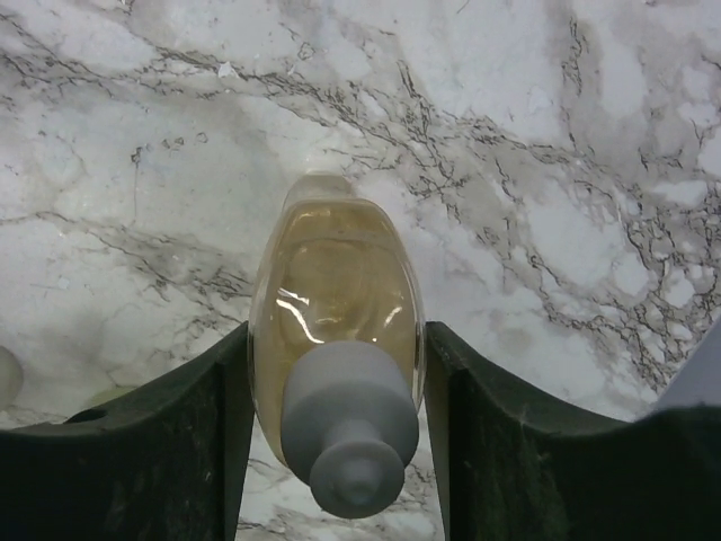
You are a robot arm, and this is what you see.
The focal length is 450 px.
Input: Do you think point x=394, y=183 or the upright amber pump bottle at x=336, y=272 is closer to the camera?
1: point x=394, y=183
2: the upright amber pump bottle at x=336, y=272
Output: 2: the upright amber pump bottle at x=336, y=272
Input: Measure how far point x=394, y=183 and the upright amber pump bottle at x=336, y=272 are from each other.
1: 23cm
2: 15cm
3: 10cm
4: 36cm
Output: 2: 15cm
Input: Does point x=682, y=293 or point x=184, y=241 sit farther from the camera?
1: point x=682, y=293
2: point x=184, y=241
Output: 1: point x=682, y=293
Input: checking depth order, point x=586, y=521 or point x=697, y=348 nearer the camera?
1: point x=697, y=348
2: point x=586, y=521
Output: 2: point x=586, y=521
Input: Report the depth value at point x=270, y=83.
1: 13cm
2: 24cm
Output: 2: 24cm
